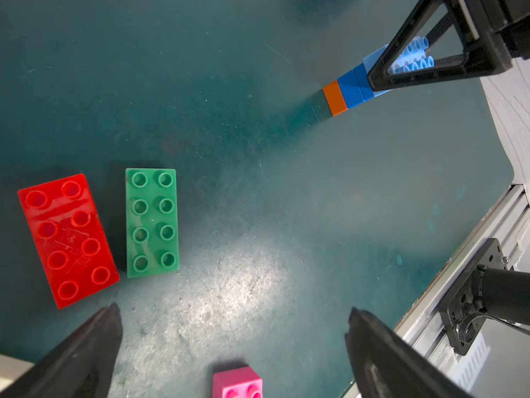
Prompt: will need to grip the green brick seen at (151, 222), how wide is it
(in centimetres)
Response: 3.1

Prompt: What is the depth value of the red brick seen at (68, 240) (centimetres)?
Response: 13.2

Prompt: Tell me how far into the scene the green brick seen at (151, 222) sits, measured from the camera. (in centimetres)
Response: 15.1

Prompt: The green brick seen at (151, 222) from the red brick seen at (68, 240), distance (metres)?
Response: 0.044

